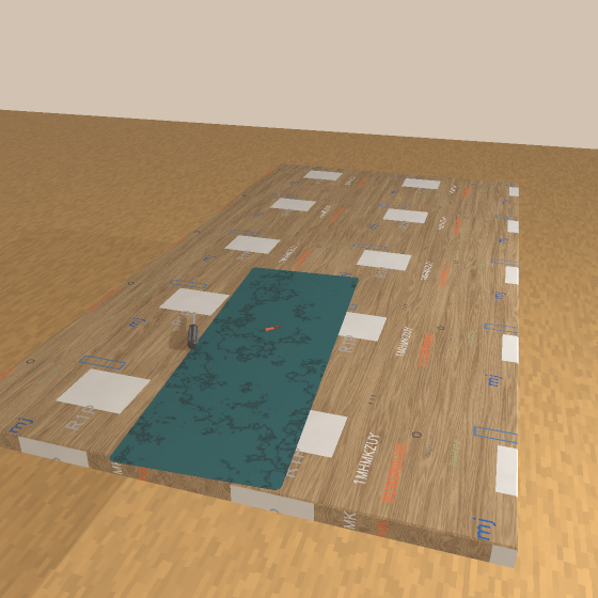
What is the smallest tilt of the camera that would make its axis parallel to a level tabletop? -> 27°
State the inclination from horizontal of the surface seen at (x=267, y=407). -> 0°
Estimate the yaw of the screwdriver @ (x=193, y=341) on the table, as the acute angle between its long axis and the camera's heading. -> 7°
